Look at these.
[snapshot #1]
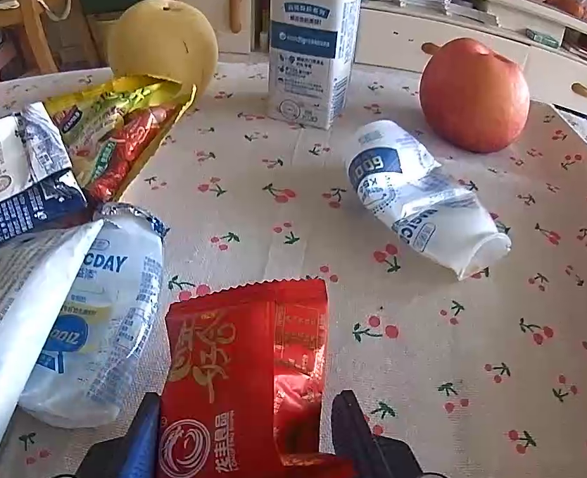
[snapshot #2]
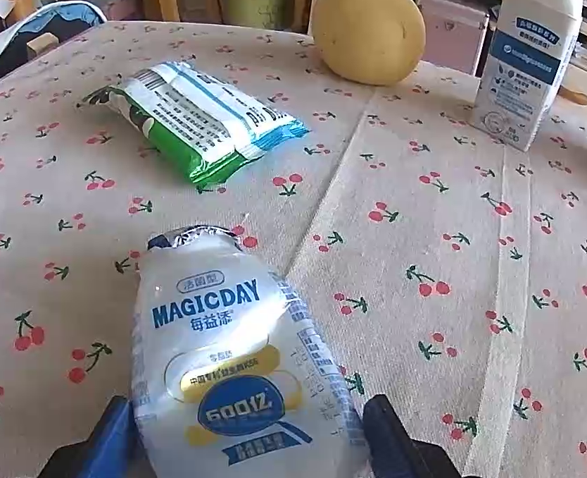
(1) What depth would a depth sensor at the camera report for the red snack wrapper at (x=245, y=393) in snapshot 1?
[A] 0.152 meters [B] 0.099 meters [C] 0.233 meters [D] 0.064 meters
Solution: B
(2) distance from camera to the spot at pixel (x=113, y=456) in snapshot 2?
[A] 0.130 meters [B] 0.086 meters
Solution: B
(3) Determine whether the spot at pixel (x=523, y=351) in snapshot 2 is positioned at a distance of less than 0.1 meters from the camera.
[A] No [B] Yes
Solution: A
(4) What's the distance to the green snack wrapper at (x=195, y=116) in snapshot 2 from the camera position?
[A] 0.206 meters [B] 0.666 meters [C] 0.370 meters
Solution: A
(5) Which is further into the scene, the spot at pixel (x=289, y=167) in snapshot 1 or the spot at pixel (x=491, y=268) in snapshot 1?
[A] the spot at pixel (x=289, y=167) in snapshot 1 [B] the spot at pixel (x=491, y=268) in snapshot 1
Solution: A
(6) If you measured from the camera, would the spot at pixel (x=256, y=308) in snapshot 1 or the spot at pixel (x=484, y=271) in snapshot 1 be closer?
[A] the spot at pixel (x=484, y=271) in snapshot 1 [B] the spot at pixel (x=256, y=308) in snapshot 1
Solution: B
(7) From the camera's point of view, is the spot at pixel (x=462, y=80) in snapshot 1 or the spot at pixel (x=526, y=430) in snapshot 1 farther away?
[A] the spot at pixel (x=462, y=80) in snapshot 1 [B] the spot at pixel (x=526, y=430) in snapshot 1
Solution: A
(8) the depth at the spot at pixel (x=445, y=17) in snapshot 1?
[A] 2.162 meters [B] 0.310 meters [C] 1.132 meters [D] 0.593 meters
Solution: C
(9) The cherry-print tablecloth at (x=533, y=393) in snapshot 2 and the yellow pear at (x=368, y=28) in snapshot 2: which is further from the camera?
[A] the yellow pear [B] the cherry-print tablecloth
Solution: A
